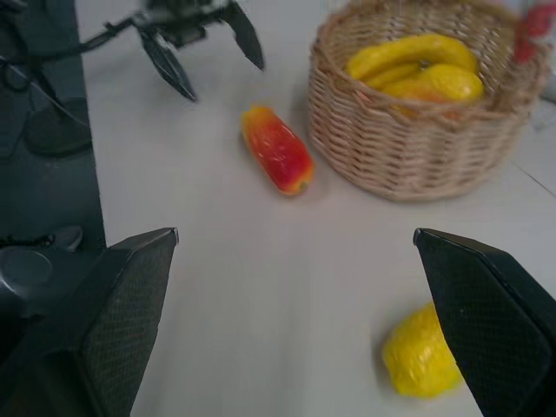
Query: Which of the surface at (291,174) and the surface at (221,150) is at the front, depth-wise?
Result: the surface at (291,174)
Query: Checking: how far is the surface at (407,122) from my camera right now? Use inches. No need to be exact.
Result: 10 in
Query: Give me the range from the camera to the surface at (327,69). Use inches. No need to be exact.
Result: 11 in
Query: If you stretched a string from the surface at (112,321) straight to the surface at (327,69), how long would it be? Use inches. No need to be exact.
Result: 10 in
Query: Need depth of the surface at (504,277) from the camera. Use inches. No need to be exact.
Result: 3 in
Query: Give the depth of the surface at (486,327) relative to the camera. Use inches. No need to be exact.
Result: 3 in
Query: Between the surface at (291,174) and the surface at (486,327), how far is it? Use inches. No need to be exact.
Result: 9 in
